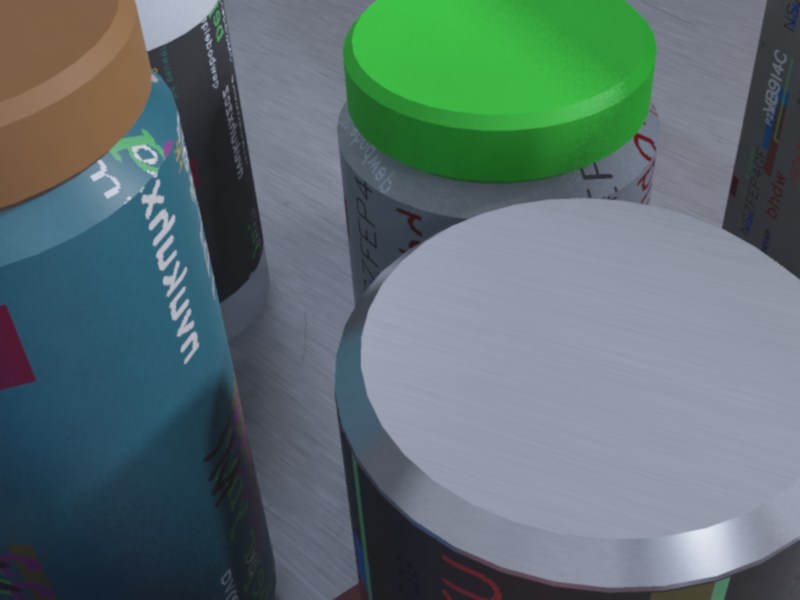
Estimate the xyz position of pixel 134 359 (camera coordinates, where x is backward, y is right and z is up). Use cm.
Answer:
(-16.6, -4.0, -0.9)

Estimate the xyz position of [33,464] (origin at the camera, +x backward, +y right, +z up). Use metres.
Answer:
(-0.167, -0.056, -0.025)

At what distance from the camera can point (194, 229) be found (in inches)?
6.87

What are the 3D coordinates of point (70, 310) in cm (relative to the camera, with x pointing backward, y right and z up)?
(-15.3, -4.6, -0.1)

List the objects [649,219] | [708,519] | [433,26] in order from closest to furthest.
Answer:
[708,519] < [649,219] < [433,26]

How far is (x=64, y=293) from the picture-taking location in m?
0.150

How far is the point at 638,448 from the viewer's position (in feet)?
0.455

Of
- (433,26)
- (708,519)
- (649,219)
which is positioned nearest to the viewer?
(708,519)

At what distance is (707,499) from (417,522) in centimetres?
3.6

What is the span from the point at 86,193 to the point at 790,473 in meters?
0.099

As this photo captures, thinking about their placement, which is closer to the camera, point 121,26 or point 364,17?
point 121,26

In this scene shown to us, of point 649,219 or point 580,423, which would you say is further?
point 649,219

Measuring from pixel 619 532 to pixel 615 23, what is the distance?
117 mm

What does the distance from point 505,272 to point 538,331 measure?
1.3 cm

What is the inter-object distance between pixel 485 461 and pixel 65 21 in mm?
82

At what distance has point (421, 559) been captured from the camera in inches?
5.57

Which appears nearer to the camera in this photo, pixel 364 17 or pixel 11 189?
pixel 11 189

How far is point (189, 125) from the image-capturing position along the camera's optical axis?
10.49 inches

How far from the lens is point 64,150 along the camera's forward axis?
0.142 m

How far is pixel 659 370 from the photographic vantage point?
5.84 inches

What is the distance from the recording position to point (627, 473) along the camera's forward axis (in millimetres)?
136

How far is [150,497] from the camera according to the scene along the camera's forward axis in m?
0.184

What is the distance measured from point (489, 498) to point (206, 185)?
6.58 inches
